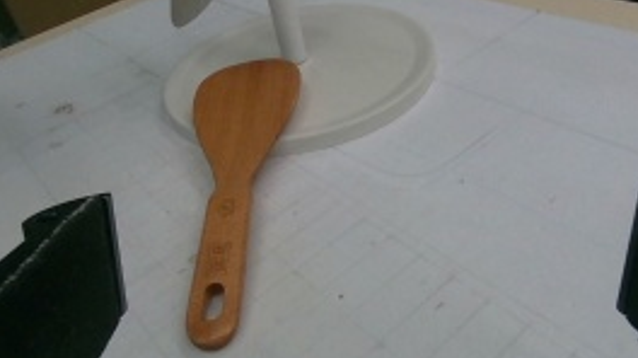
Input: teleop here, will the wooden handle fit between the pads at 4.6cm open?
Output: yes
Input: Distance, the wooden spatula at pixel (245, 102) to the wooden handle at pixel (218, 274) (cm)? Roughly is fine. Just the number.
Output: 14
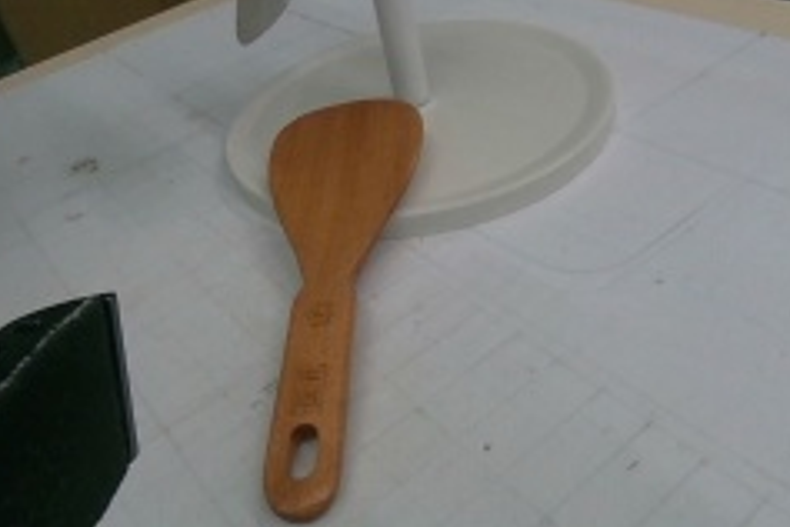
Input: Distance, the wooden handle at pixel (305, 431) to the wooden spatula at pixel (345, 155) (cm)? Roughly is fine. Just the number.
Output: 15
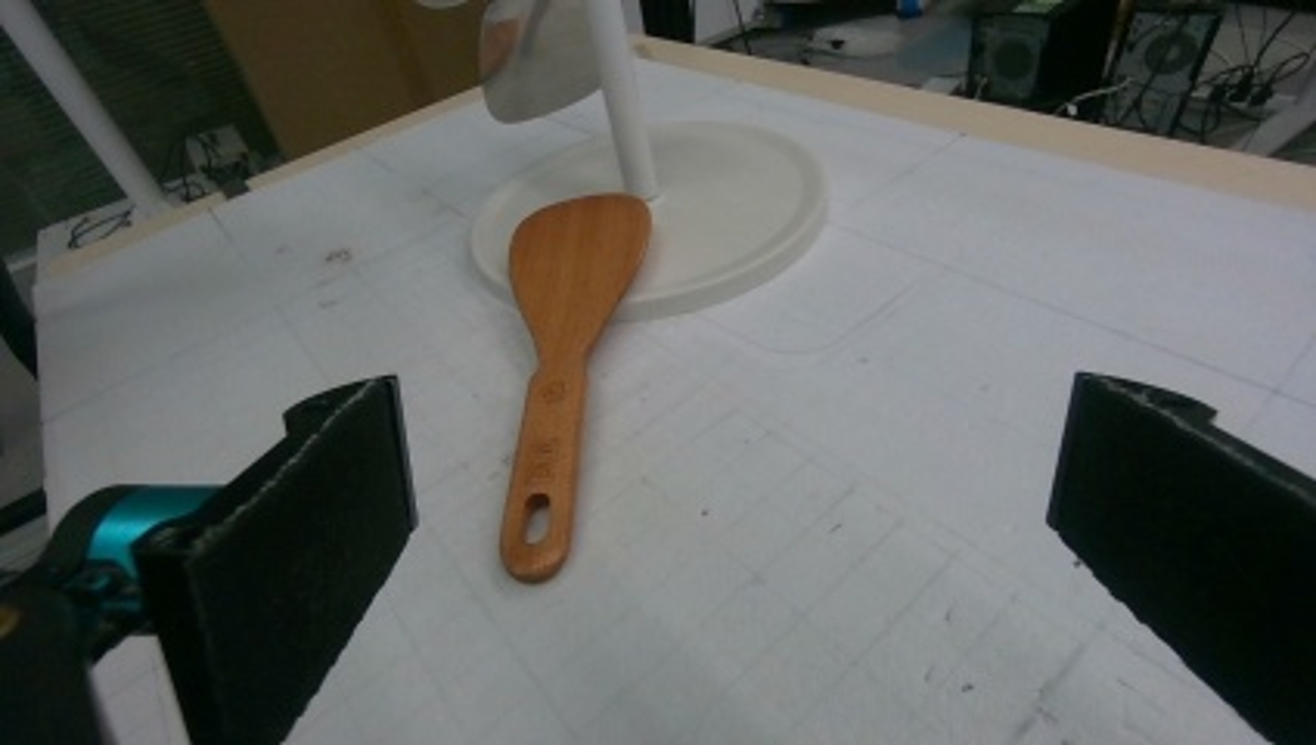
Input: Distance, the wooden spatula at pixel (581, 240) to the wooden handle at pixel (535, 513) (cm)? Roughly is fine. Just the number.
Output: 16
